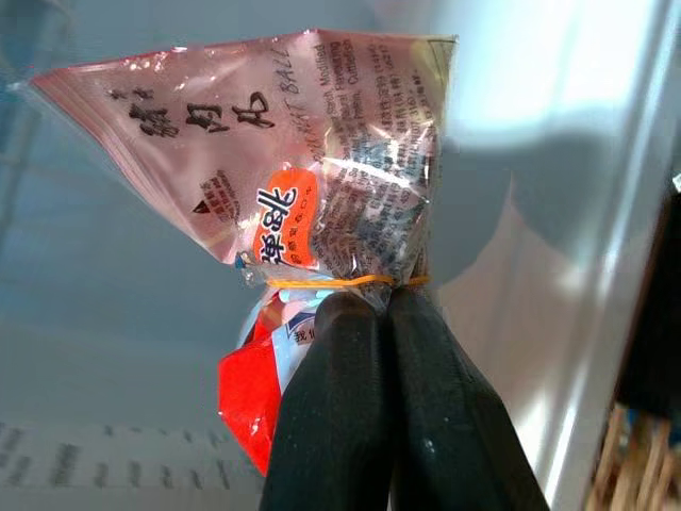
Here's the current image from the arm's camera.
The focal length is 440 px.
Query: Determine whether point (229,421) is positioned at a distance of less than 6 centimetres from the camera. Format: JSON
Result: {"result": false}
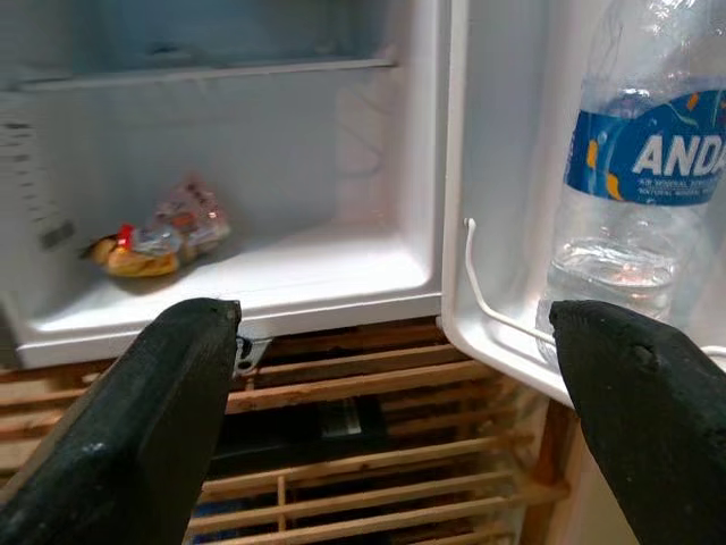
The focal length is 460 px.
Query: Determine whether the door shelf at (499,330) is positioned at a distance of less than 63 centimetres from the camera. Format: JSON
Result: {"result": true}
